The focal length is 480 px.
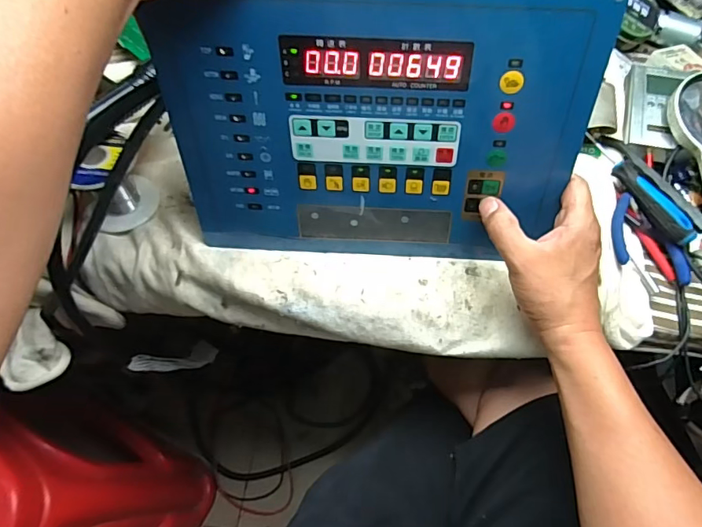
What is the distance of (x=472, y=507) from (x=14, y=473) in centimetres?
51.0

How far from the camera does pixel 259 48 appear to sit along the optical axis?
324mm

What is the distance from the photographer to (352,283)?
430mm

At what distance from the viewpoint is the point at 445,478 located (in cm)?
49.3

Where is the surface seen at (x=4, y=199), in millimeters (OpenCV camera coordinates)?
(-122, -23, 180)

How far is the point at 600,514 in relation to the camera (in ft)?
0.997

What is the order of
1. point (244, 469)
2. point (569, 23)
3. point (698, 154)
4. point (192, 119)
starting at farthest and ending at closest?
point (244, 469), point (698, 154), point (192, 119), point (569, 23)

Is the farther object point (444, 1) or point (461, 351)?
point (461, 351)

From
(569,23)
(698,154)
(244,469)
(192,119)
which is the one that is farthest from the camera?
(244,469)

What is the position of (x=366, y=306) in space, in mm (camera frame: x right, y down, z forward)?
(15, 38, 429)

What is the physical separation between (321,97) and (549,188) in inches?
7.56

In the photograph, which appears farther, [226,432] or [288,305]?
[226,432]

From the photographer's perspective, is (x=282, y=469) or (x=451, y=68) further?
(x=282, y=469)

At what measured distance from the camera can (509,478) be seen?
1.423 ft

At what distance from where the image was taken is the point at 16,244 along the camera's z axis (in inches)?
7.40

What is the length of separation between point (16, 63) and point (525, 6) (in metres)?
0.267

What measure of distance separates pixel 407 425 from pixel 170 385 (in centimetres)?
68.3

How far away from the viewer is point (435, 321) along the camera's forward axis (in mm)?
425

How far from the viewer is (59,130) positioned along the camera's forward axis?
0.201 meters

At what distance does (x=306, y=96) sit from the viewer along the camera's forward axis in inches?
13.52

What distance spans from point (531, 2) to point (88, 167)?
0.356 meters

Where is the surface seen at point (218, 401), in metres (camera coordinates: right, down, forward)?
(-0.263, 0.278, 1.010)

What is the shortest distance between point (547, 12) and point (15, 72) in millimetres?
280
